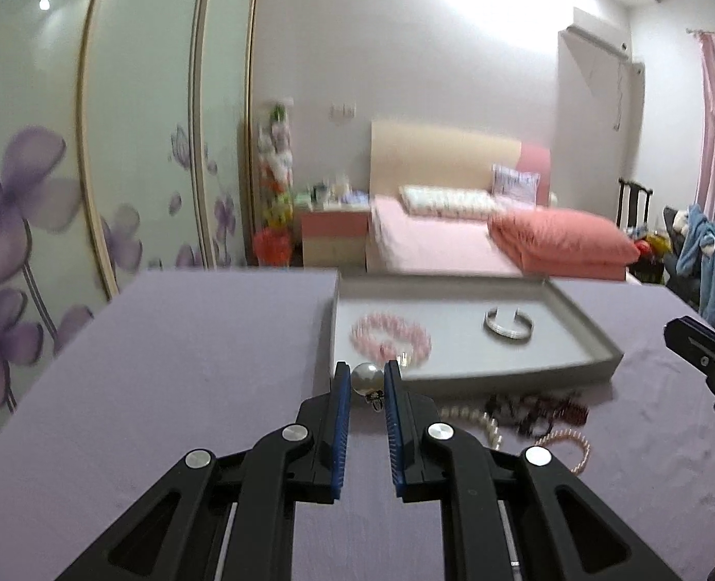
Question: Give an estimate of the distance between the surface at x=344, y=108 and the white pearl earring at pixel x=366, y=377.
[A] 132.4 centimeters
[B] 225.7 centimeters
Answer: [B] 225.7 centimeters

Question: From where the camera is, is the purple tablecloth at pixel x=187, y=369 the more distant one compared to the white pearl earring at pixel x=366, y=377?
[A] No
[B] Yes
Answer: [B] Yes

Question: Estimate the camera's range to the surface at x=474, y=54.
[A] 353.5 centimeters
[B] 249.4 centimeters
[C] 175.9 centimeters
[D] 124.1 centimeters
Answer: [C] 175.9 centimeters

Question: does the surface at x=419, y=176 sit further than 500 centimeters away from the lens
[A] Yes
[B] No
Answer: [B] No

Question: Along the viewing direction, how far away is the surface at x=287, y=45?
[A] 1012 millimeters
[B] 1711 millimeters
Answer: [B] 1711 millimeters

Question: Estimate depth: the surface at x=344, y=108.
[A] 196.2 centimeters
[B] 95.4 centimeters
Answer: [A] 196.2 centimeters

